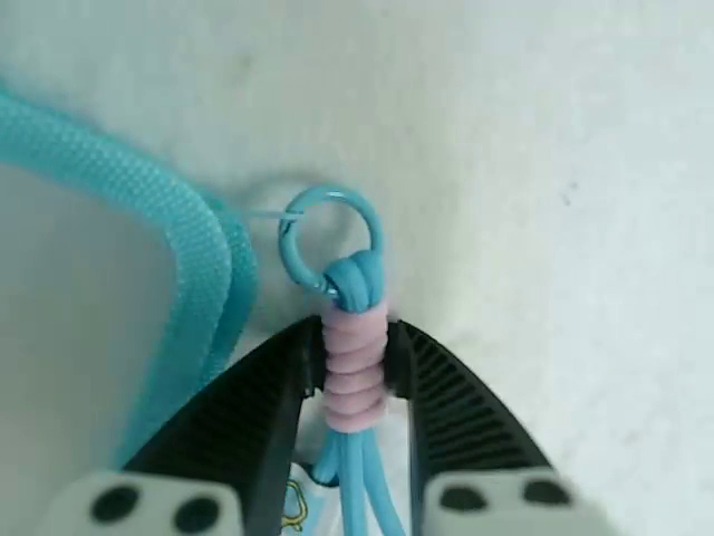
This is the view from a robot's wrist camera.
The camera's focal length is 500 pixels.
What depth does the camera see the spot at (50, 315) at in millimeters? Maybe 134 mm.
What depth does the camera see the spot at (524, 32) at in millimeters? Maybe 129 mm.
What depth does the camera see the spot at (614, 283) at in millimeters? Maybe 151 mm.
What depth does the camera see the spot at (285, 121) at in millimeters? Maybe 129 mm.
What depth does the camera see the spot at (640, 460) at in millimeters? Maybe 170 mm.
